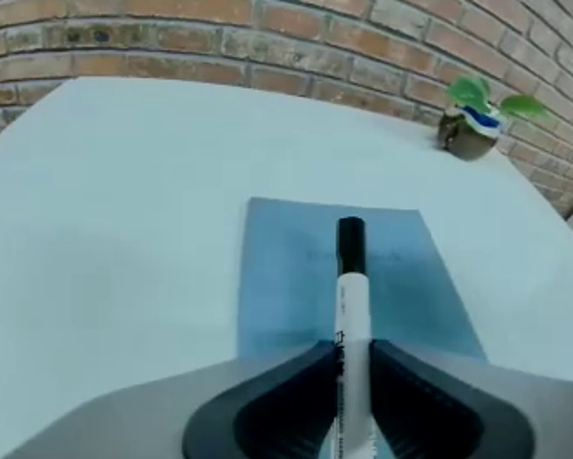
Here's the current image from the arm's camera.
### In terms of distance from the camera, by what margin does pixel (x=213, y=21) exceed pixel (x=172, y=257)?
About 21.8 cm

### From where this photo was taken, how far away is the white marker?
About 12.5 cm

### How far from the camera would you say pixel (x=445, y=286) is?
About 16.7 cm

